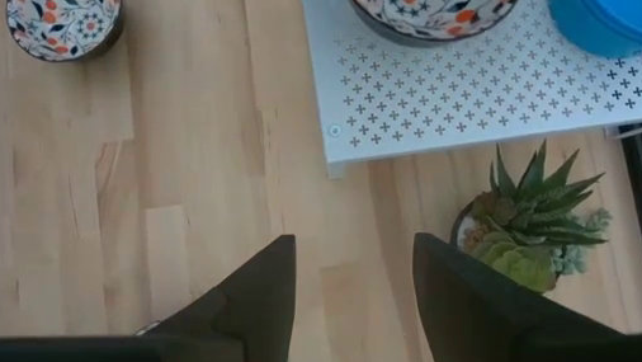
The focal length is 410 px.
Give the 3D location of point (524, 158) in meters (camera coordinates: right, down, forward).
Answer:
(0.217, -0.024, 0.437)

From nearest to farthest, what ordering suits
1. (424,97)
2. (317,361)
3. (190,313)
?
(190,313) < (424,97) < (317,361)

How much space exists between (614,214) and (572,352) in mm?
476

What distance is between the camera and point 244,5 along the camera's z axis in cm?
46.6

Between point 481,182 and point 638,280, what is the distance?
0.621 ft

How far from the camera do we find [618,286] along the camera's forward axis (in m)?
0.425

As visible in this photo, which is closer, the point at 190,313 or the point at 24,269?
the point at 190,313

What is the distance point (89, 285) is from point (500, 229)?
0.417 m

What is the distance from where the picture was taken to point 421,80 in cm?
31.5

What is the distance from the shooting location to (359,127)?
31.0 centimetres

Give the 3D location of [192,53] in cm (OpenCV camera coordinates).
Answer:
(-14.5, -14.3, 46.1)

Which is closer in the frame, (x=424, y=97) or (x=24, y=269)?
(x=424, y=97)

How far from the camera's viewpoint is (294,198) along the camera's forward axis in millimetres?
442

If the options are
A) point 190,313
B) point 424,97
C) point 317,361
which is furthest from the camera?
point 317,361

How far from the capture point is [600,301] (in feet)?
1.392

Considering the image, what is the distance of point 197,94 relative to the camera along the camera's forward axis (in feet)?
1.496

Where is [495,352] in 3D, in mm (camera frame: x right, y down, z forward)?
(28, 28, 67)

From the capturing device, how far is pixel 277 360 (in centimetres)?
7.9

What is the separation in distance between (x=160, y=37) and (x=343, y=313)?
1.201 ft

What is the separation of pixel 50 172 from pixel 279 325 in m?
0.473

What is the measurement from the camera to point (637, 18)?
29.8 cm

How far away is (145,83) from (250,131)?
0.435ft
